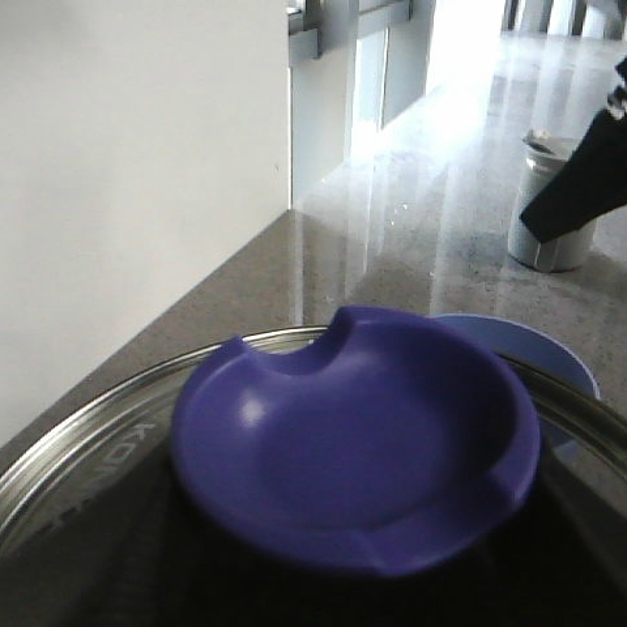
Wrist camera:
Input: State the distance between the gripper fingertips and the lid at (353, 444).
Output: 11 millimeters
